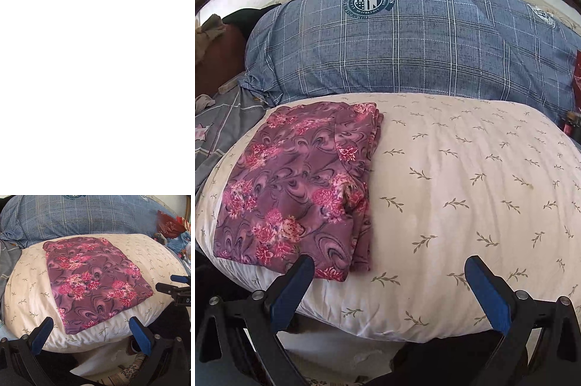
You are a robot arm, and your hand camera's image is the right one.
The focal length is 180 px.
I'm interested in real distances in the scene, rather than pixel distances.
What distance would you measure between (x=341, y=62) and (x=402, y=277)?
0.542m

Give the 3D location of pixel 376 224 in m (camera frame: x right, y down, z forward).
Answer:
(-0.011, 0.031, 0.181)

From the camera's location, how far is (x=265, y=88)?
1.405 feet

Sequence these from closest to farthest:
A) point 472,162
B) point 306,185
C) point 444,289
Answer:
1. point 444,289
2. point 306,185
3. point 472,162

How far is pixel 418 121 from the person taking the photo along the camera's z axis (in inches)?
11.20

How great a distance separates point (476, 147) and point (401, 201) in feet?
0.476

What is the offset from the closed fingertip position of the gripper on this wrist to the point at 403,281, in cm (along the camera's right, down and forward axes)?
(1.3, 3.7, 2.3)

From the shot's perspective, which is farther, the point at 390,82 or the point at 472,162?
the point at 390,82

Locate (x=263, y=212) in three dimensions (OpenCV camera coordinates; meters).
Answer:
(-0.129, 0.019, 0.157)

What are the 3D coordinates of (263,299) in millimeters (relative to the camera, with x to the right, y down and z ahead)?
(-55, 46, 55)

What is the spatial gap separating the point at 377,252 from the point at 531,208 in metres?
0.194

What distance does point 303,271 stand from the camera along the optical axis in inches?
3.30

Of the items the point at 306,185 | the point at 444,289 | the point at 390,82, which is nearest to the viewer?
the point at 444,289

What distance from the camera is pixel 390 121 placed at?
0.286 meters

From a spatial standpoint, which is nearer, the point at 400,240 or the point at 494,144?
the point at 400,240

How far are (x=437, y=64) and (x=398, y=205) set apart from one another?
0.428 m

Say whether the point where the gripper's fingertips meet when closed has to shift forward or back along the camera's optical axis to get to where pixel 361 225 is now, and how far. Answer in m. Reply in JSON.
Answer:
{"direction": "forward", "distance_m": 0.044}

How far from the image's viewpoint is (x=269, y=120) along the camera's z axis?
9.75 inches

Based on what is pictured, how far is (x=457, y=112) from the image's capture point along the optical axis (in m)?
0.311

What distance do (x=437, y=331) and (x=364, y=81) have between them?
55.3cm

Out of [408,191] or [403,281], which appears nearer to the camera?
[403,281]

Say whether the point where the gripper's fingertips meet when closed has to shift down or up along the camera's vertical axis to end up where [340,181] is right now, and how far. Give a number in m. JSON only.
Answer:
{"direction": "up", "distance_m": 0.055}

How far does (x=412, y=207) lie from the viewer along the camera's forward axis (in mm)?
190

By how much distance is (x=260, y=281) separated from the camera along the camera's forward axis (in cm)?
15.1

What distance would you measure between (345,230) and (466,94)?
1.565 ft

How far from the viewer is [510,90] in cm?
37.6

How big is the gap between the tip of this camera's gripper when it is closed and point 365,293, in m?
0.054
